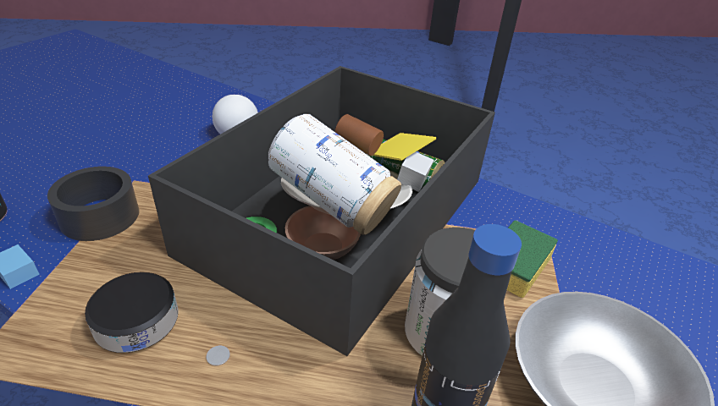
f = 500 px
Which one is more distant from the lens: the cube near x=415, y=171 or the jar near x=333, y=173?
cube

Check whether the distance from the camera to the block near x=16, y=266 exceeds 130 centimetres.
No

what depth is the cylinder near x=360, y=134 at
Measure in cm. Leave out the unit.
66.0

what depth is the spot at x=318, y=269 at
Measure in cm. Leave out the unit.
46.0

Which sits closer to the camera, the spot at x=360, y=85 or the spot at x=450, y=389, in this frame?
spot at x=450, y=389

